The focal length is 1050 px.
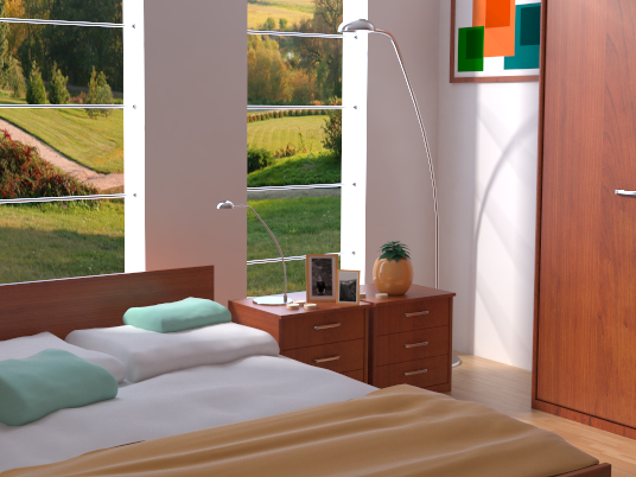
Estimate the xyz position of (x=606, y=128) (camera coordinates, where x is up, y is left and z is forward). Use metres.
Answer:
(0.41, -1.07, 3.95)

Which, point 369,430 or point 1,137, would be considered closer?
point 369,430

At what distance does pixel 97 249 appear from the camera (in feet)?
21.2

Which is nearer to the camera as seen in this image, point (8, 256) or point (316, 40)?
point (8, 256)

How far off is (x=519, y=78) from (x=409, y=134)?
63cm

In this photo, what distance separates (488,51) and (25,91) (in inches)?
109

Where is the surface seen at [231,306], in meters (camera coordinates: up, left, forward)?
(-0.27, 0.35, 4.25)

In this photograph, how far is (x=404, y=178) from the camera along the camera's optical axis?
5.22 meters

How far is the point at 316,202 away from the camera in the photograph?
274 inches

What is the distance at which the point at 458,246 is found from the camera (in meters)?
5.27

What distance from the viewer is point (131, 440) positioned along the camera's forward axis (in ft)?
9.39

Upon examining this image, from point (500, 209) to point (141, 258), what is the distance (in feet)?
5.67

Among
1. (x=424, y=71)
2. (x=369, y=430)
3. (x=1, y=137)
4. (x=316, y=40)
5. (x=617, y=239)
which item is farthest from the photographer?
(x=316, y=40)

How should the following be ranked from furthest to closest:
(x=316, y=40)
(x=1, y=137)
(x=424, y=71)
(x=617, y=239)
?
1. (x=316, y=40)
2. (x=1, y=137)
3. (x=424, y=71)
4. (x=617, y=239)

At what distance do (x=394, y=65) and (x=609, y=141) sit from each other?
1.45 metres

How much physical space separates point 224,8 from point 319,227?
267 centimetres

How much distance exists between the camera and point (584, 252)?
408cm

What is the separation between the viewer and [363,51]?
5.02m

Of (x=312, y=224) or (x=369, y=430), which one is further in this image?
(x=312, y=224)

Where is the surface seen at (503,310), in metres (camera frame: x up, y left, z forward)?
(-0.34, -0.88, 5.06)

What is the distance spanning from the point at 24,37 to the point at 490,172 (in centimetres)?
288

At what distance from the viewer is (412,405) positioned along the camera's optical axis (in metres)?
3.12

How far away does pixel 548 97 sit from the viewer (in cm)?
415
